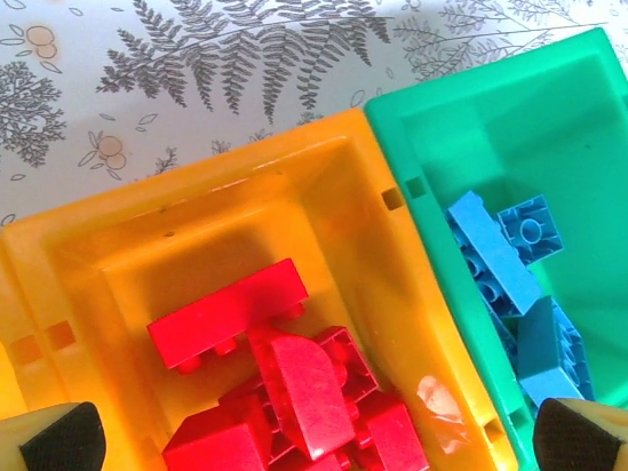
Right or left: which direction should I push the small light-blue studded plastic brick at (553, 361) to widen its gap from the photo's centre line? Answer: right
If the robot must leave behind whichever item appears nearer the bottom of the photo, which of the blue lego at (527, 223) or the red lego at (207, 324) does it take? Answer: the blue lego
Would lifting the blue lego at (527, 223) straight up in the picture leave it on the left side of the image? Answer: no
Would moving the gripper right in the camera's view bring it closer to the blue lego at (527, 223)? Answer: yes
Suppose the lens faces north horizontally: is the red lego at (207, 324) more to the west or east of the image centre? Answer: west
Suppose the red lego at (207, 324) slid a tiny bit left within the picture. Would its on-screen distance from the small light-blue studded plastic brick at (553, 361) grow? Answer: yes
